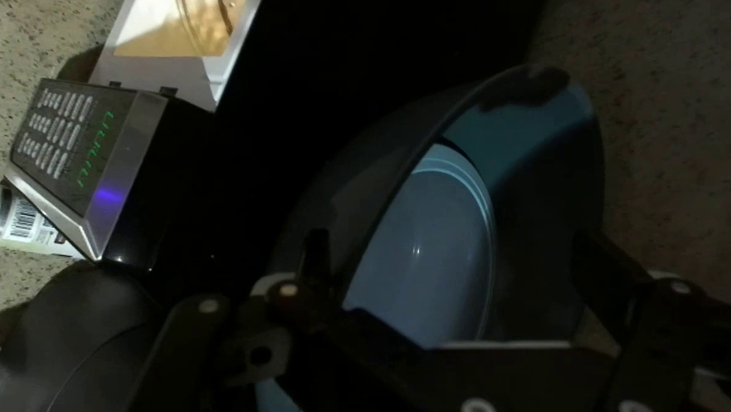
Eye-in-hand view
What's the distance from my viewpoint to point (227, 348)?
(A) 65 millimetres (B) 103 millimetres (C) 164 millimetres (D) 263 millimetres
B

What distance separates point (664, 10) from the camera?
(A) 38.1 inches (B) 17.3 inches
B

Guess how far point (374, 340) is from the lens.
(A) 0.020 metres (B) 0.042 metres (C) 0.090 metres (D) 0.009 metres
C

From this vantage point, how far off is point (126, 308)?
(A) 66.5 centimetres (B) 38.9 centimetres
B

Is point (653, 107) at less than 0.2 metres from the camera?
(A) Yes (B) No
B

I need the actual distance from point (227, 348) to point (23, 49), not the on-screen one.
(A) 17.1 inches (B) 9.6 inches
A

